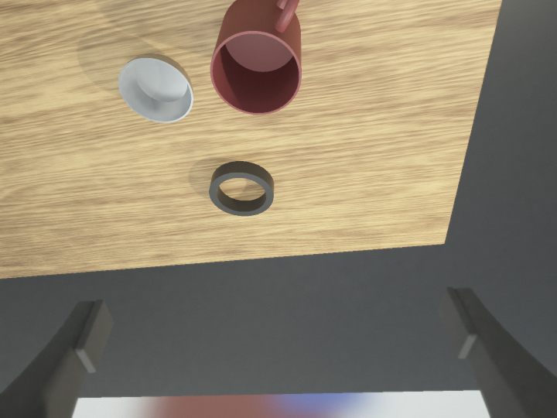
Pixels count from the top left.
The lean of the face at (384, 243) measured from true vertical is 90°.
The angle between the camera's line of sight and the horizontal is 41°.
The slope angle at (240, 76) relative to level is 90°.
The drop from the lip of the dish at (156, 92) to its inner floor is 2.7 centimeters.
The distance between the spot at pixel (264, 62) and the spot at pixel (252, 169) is 16.2 centimeters.
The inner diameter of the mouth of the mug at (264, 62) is 8.2 centimeters.
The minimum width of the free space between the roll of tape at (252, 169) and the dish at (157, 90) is 11.0 centimeters.
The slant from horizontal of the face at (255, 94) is 90°.
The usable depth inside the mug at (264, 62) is 8.1 centimeters.
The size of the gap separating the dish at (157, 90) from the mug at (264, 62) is 4.6 centimeters.
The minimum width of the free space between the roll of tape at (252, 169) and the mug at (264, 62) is 14.5 centimeters.
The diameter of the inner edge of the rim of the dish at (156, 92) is 8.0 centimeters.
